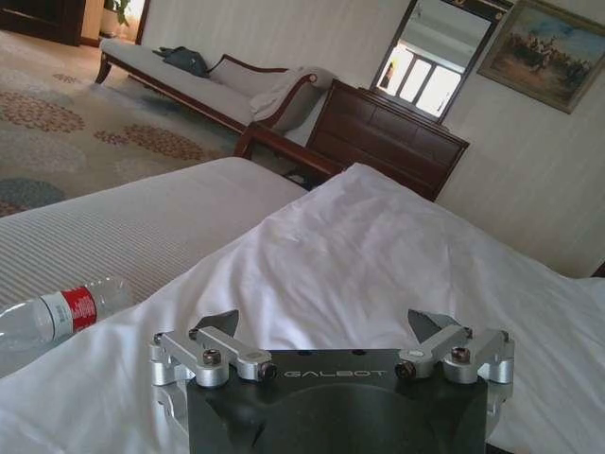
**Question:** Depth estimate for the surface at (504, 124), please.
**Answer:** 310.8 cm

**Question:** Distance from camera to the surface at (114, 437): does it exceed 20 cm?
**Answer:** yes

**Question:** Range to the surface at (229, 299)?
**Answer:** 49.5 cm

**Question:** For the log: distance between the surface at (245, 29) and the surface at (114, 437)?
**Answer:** 378.8 cm

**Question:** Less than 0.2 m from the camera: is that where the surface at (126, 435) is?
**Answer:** no

